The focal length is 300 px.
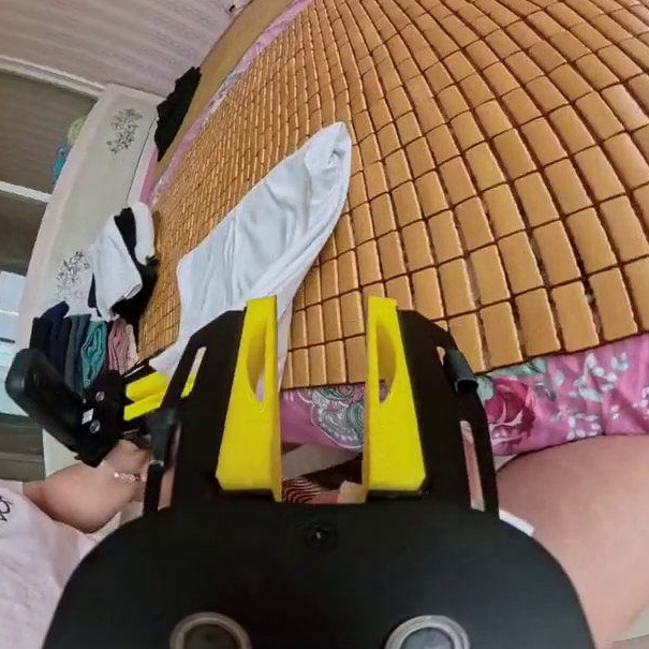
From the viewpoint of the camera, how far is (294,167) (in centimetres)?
35.6

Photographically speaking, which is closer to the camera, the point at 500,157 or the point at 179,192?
the point at 500,157

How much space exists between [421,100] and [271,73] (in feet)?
1.531

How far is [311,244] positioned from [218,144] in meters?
0.565

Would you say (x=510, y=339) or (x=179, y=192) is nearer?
(x=510, y=339)

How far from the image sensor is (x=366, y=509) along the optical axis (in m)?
0.051

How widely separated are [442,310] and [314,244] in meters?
0.153

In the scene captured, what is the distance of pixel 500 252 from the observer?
0.587 ft

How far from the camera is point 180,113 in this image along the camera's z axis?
1.197 meters

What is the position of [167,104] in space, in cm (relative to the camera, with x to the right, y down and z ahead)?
(-90.6, -124.1, 129.0)

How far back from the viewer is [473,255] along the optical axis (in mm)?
192

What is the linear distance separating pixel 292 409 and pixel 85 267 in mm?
1502

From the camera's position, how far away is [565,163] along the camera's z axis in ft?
0.468

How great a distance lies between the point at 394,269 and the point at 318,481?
477 millimetres

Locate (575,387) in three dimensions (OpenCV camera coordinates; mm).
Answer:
(148, 40, 139)

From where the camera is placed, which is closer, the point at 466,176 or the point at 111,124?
the point at 466,176

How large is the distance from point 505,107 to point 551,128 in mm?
45

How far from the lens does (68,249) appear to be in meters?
1.150

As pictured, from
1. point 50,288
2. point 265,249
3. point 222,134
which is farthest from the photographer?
point 50,288

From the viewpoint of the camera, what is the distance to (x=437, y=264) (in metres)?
0.213

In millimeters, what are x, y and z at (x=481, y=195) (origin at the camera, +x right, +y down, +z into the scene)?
(116, -93, 190)

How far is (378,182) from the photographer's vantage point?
10.23 inches

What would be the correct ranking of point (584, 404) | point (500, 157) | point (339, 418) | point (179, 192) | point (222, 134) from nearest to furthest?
point (584, 404) < point (500, 157) < point (339, 418) < point (222, 134) < point (179, 192)
